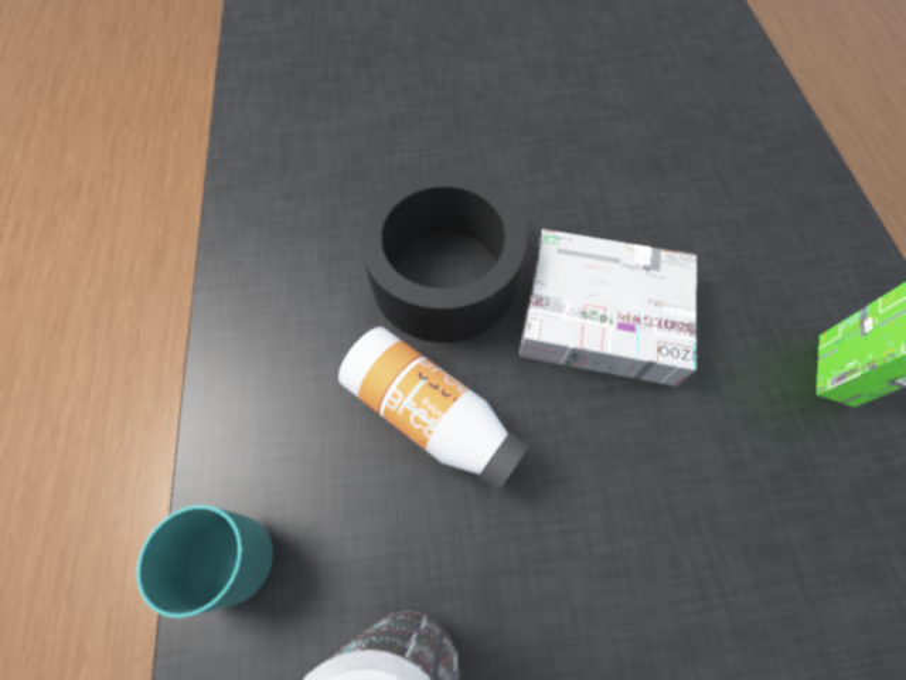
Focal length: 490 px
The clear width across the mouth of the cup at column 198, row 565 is 4.4 centimetres.
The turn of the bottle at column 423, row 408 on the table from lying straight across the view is 37°.
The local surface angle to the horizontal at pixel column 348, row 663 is 45°.
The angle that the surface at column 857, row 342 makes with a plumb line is 0°.
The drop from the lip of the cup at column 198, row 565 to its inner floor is 4.3 centimetres.
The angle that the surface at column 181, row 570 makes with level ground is 86°.
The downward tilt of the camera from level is 65°.
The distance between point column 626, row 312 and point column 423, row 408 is 13.7 centimetres.
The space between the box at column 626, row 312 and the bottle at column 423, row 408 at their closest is 4.5 centimetres.
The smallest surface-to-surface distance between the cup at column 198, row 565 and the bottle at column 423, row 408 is 8.5 centimetres.
